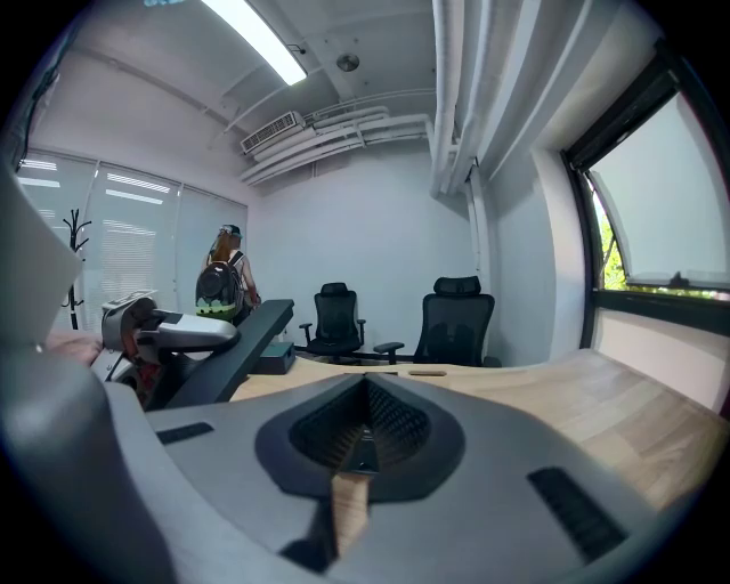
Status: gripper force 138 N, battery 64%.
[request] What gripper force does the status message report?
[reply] The gripper force is 138 N.
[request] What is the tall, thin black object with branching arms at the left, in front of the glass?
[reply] It is a coat stand.
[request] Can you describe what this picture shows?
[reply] A wide-angle view from a gripper over a wooden table shows an office room with two black chairs, a person wearing a backpack, pipes near the ceiling and a window on the right.
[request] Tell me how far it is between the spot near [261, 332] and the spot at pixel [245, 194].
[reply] 306.6 cm
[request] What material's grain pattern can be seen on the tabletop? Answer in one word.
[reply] Wood
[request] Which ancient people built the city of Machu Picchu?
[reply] The Inca
